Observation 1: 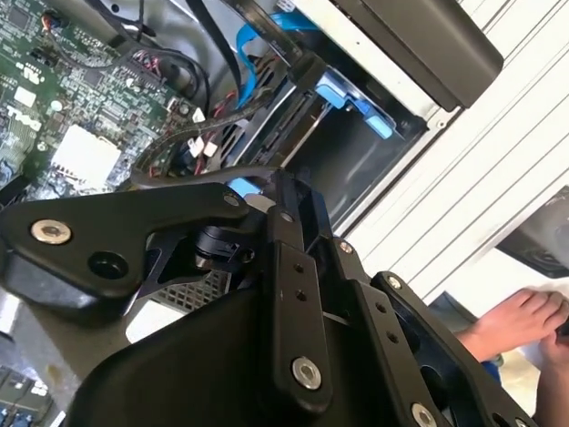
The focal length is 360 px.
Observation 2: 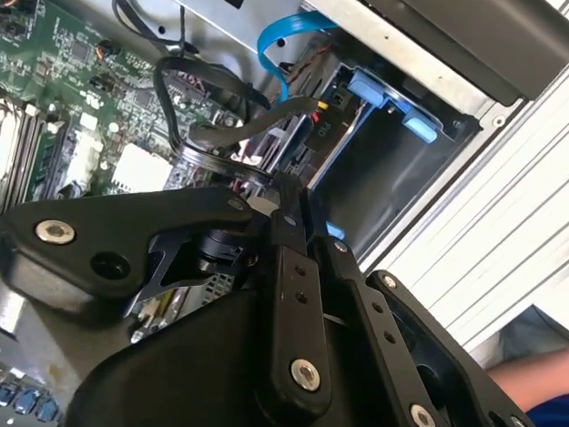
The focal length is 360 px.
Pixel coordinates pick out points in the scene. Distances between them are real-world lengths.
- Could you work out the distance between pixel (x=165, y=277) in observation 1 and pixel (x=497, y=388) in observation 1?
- Approx. 3.6 inches
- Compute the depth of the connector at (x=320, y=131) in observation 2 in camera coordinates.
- Approx. 7.1 inches
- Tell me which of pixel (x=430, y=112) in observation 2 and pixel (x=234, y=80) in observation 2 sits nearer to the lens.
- Pixel (x=430, y=112) in observation 2
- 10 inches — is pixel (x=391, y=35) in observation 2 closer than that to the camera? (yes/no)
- Yes
